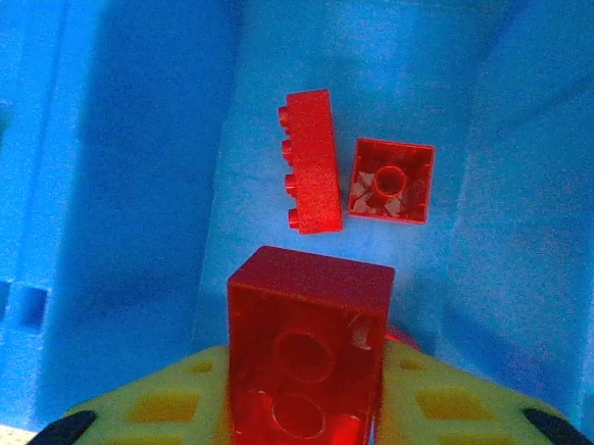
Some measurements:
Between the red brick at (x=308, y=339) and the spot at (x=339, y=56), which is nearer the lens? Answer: the red brick at (x=308, y=339)
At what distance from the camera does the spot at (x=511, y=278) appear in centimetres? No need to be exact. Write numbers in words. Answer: fourteen centimetres
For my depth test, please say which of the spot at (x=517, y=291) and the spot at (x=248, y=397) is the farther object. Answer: the spot at (x=517, y=291)
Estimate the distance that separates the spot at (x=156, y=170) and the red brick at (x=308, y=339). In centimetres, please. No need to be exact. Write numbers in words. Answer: ten centimetres
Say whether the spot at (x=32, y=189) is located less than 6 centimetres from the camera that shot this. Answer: no
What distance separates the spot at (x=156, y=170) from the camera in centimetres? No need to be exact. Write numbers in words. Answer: fifteen centimetres
